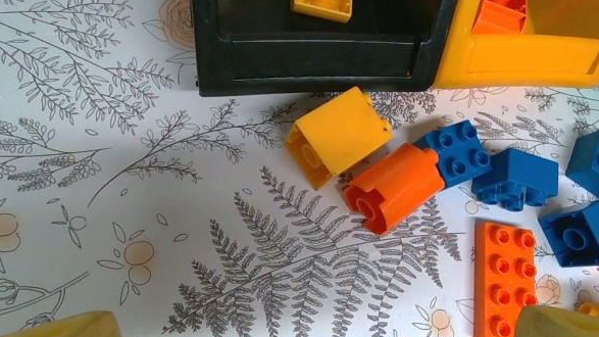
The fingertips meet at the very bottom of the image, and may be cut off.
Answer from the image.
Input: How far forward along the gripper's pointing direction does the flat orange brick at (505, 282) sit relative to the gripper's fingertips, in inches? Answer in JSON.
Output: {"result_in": 3.9}
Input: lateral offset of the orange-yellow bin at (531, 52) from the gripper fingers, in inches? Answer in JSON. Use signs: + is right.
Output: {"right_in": 4.7}
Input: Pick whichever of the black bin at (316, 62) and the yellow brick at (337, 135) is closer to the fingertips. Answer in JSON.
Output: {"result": "yellow brick"}
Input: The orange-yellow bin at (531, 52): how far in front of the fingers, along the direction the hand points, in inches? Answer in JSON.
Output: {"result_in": 6.2}
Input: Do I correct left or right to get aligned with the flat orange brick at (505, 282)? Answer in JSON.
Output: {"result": "right"}
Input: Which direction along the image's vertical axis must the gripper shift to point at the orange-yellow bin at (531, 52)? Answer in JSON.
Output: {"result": "up"}
